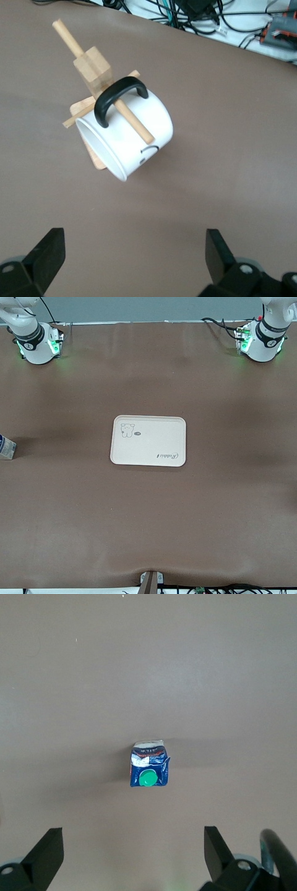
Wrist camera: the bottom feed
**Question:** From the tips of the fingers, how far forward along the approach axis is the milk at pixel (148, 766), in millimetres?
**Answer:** Something like 276 millimetres.

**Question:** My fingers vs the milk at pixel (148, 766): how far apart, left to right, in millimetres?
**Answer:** My estimate is 12 millimetres right.

